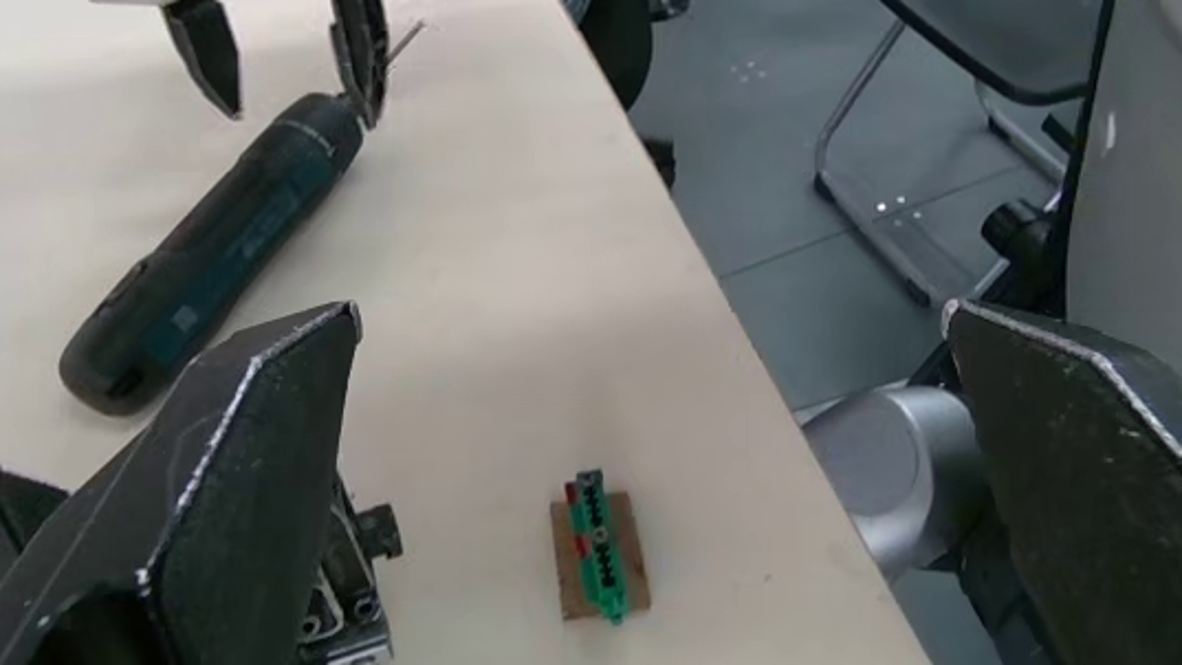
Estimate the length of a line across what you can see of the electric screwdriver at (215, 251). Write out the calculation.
True size: about 3.6 cm
Opposite edges: (183, 222), (249, 282)
Apparent size = sqrt((249 - 183)^2 + (282 - 222)^2) = 89 px
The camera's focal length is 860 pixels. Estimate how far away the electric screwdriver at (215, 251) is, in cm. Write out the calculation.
Depth = focal length * true size / apparent size = 860 * 3.6 / 89 = 34.8 cm
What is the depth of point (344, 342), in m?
0.096
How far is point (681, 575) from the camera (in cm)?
27.5
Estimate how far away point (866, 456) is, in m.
0.427
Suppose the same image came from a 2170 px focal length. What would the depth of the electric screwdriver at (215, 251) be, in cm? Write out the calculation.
Depth = focal length * true size / apparent size = 2170 * 3.6 / 89 = 87.8 cm
